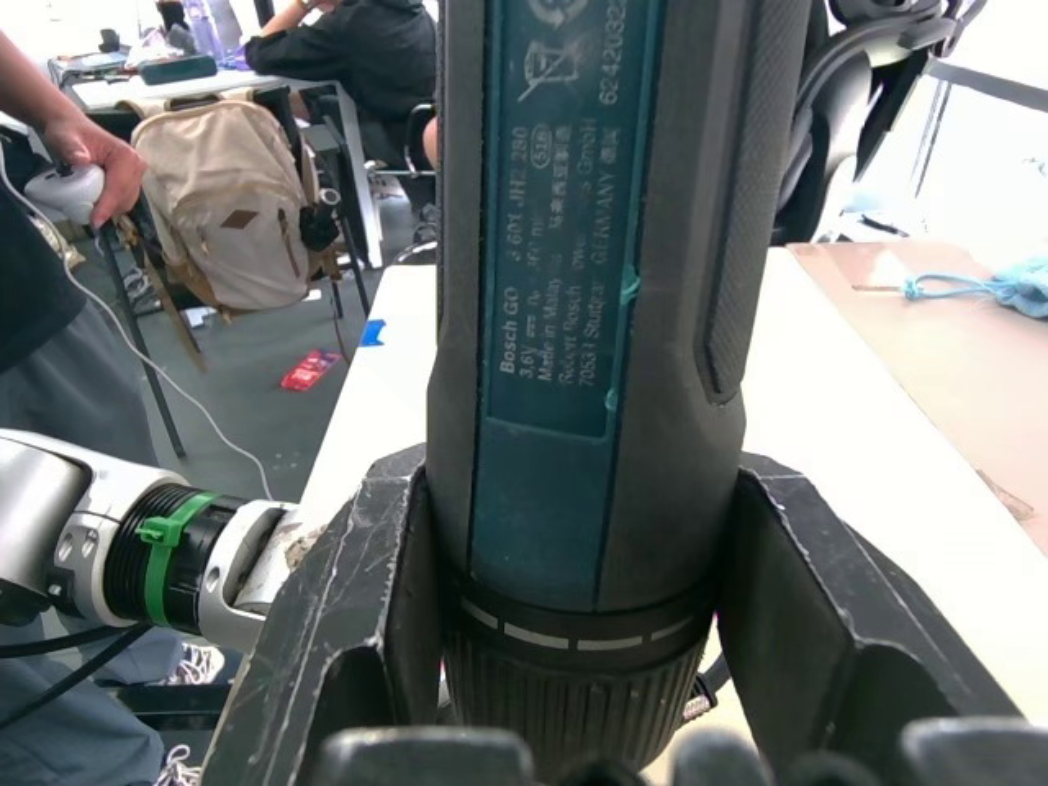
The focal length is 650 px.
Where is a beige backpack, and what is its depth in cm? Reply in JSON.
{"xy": [226, 195], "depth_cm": 114.7}
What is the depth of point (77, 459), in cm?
25.6
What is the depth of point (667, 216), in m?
0.058
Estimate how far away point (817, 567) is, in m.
0.062
